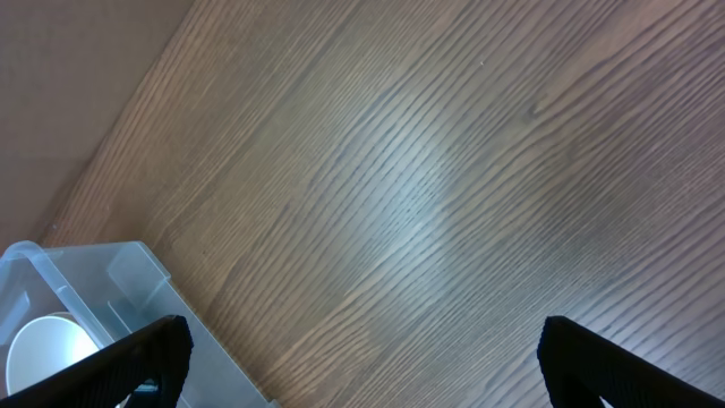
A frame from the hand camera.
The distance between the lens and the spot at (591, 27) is 326 millimetres.
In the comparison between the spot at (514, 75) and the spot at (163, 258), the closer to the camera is the spot at (514, 75).
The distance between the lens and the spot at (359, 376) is 414 millimetres.
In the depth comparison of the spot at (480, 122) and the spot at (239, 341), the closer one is the spot at (480, 122).
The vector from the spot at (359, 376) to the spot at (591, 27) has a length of 419 millimetres.
